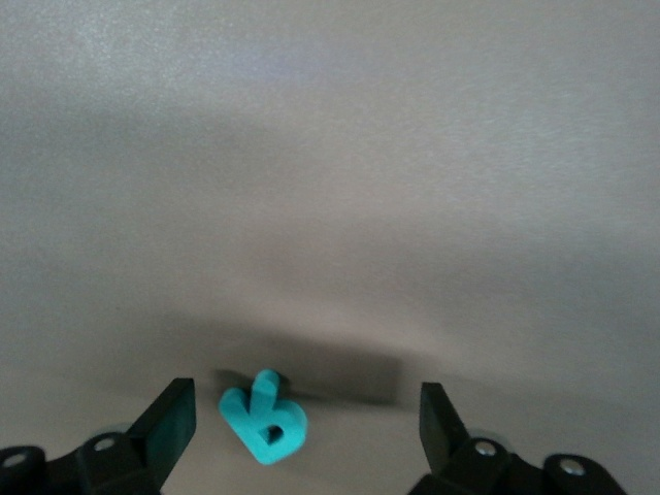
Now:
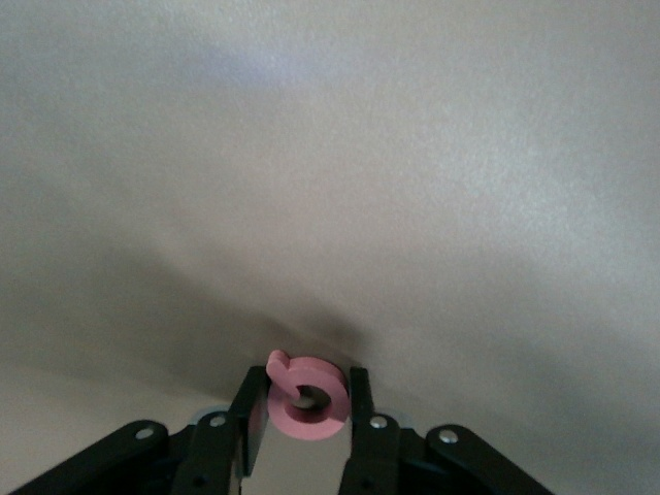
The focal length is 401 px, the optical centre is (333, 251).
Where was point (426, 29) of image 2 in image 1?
[271, 272]
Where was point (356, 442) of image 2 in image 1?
on the gripper
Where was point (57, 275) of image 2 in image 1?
out of view
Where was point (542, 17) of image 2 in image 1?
[363, 231]
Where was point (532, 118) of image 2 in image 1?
[388, 305]
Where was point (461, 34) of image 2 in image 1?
[301, 266]
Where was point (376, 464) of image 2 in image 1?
on the gripper
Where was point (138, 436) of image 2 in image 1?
on the gripper
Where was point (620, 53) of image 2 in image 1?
[443, 235]
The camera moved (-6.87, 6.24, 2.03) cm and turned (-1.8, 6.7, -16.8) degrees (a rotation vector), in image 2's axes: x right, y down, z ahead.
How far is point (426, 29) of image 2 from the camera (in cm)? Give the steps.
Same point in image 1: (271, 272)
Lens distortion: small
With the camera's turn undone = (271, 272) rotated by (1.8, -6.7, 16.8) degrees = (221, 234)
Parallax in x = 221 − 426 = -205 px
Pixels from centre = 221 − 333 = -112 px
Depth = (focal length × move right − pixels from centre × move ahead) / parallax = (401 × (-6.87) − (-112) × 2.03) / (-205) = (-2754.87 − (-227.36)) / (-205) = -2527.51 / (-205) = 12.3 cm
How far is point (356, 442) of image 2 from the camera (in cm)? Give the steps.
Same point in image 1: it moves with the camera, so can't triangulate
Depth ≈ 10.9 cm
